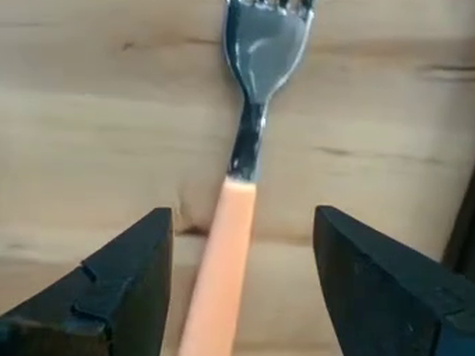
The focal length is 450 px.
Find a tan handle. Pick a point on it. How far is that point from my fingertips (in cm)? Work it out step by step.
Where the fingertips would meet: pixel (249, 224), depth ≈ 10.9 cm
Tan handle: pixel (211, 325), depth ≈ 15.5 cm
Forward = object depth − fingertip depth = 15.5 − 10.9 = 4.6 cm
Right of the fingertips ≈ -0.8 cm
Down from the fingertips ≈ 4.3 cm
Straight-line distance = √(forward² + right² + down²) = √(4.6² + (-0.8)² + 4.3²) = 6.3 cm
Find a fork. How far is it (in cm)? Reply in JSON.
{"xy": [267, 21], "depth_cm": 12.6}
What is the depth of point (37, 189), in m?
0.140
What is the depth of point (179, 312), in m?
0.161
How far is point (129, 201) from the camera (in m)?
0.144
